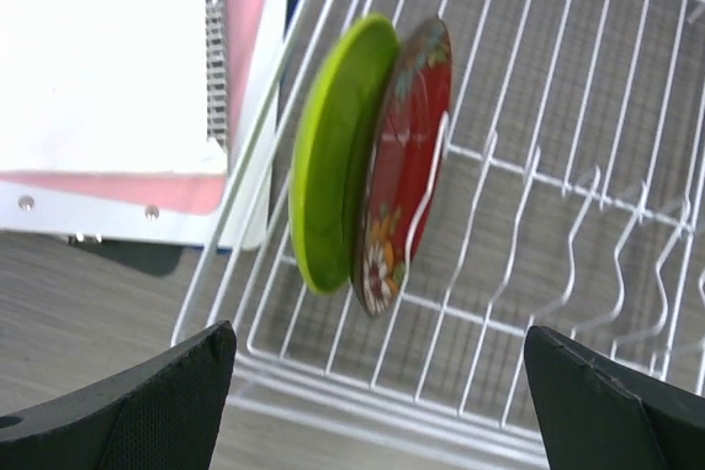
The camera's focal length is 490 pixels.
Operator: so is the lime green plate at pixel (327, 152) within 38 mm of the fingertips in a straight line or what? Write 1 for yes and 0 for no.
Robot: 0
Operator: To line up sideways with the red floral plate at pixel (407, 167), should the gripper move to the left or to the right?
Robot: right
